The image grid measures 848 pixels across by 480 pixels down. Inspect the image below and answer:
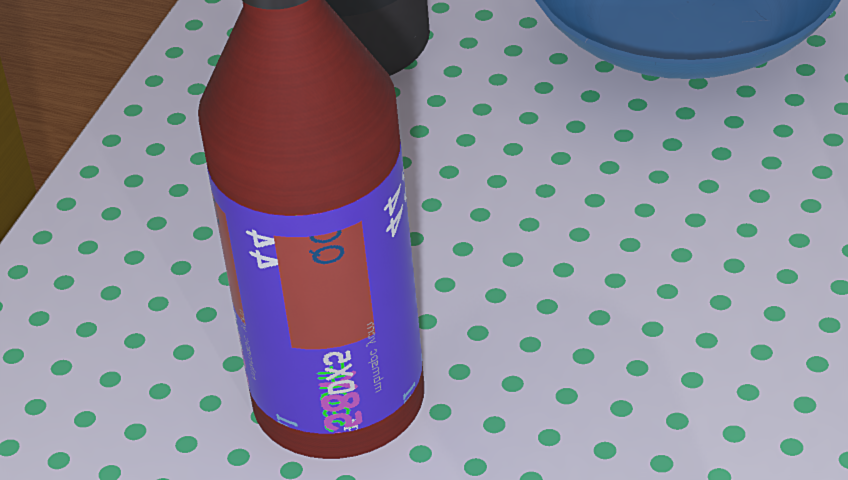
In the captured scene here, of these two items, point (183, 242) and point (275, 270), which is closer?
point (275, 270)

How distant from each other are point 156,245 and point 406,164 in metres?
0.116

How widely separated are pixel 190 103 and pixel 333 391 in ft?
0.773

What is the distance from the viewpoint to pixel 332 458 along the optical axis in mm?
778

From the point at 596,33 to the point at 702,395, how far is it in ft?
0.738

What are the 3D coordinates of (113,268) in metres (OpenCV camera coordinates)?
(-0.132, 0.012, 0.863)

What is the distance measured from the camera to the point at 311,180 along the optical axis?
680 millimetres

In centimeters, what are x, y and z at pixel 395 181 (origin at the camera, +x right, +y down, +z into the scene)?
(-1.0, -2.0, 70.9)

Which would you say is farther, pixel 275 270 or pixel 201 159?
pixel 201 159

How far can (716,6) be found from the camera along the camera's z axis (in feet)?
3.149

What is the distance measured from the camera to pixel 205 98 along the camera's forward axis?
2.278 ft

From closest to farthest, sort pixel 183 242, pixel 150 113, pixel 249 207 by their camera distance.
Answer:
pixel 249 207
pixel 183 242
pixel 150 113

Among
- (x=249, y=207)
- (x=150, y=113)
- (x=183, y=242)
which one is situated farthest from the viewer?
(x=150, y=113)

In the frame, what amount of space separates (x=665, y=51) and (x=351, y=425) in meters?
0.272

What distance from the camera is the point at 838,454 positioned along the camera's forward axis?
76.3 cm

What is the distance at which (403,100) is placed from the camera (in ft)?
3.055

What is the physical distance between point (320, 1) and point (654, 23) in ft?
1.050

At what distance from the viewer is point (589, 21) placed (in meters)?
0.953

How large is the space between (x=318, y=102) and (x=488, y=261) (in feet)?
0.650

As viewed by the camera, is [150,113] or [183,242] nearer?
[183,242]

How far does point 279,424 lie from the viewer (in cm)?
77.4

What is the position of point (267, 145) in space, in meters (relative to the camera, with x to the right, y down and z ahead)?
(-0.052, -0.031, 0.674)

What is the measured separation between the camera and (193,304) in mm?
844
